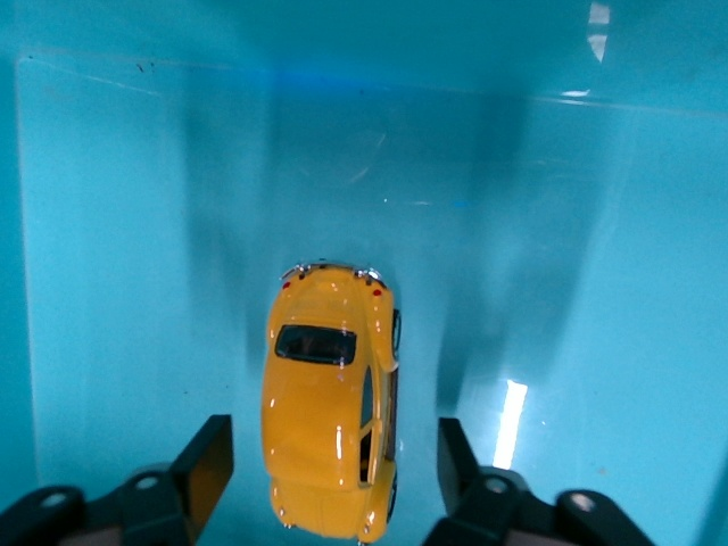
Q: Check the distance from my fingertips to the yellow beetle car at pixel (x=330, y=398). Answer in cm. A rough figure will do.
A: 3 centimetres
